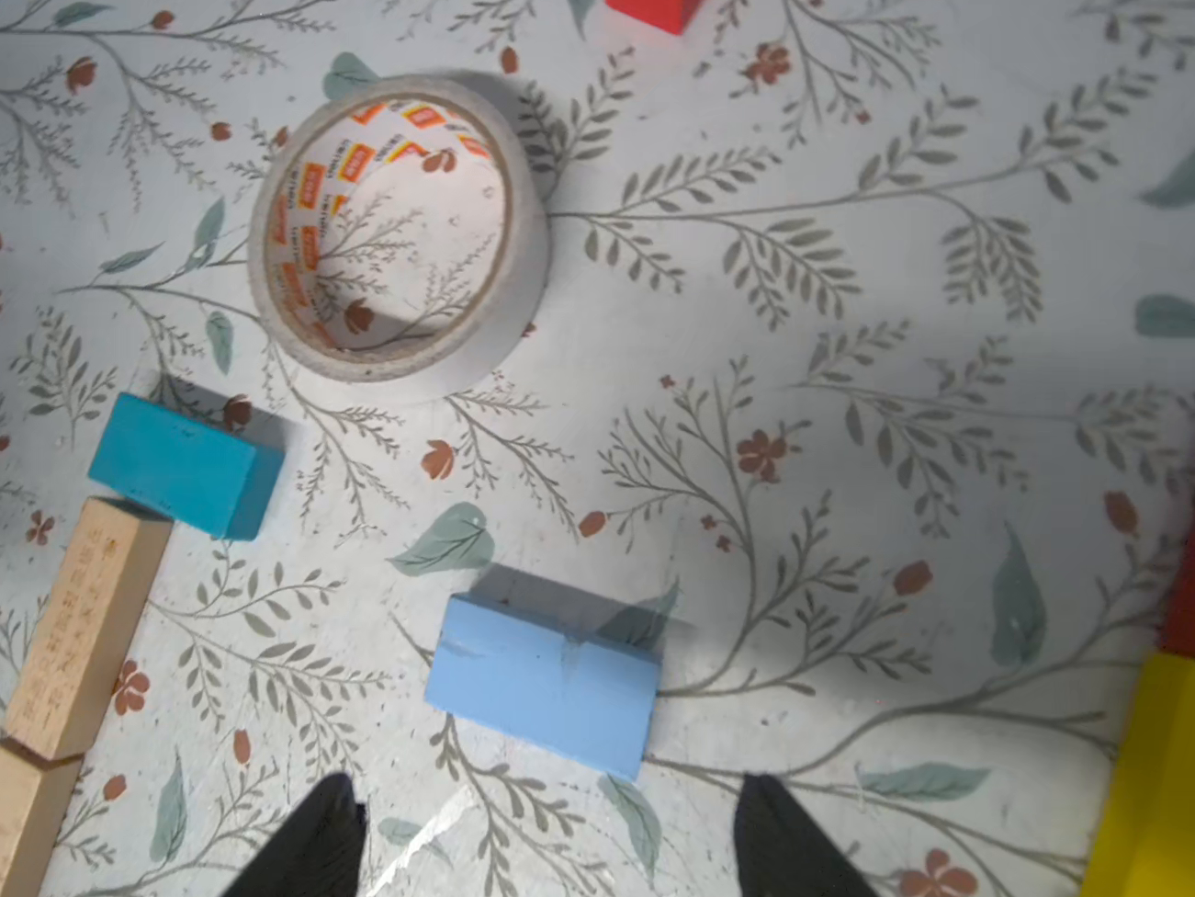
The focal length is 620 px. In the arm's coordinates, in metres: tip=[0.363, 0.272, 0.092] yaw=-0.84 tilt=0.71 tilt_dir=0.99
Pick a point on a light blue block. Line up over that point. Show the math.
Light blue block: at (543, 685)
Spot straight below the gripper: (613, 729)
Gap right in the image ≈ -0.019 m
Gap up in the image ≈ 0.009 m
Image right, in the arm's axes = (cos(yaw), sin(yaw)) = (cos(-0.84), sin(-0.84)) = (0.667, -0.745)
Image up, in the arm's axes = (-sin(yaw), cos(yaw)) = (0.745, 0.667)
Move = gap right × image right + gap up × image up = -0.019 × (0.667, -0.745) + 0.009 × (0.745, 0.667) = (-0.006, 0.020) m
Target = tip + move = (0.363, 0.272) + (-0.006, 0.020) = (0.357, 0.292) m
Distance to move = √((-0.006)² + 0.020²) = 0.021 m
Lined up to begin with (within 0.02 m)? 0.021 ≥ 0.02, so no
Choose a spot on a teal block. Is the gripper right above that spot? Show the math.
Teal block: at (186, 466)
Spot straight below the gripper: (613, 729)
Gap right in the image ≈ -0.138 m
Gap up in the image ≈ 0.069 m
Image right, in the arm's axes = (cos(yaw), sin(yaw)) = (cos(-0.84), sin(-0.84)) = (0.667, -0.745)
Image up, in the arm's axes = (-sin(yaw), cos(yaw)) = (0.745, 0.667)
Move = gap right × image right + gap up × image up = -0.138 × (0.667, -0.745) + 0.069 × (0.745, 0.667) = (-0.041, 0.149) m
Target = tip + move = (0.363, 0.272) + (-0.041, 0.149) = (0.322, 0.421) m
Distance to move = √((-0.041)² + 0.149²) = 0.155 m
Lined up (within 0.02 m)? 0.155 ≥ 0.02, so no
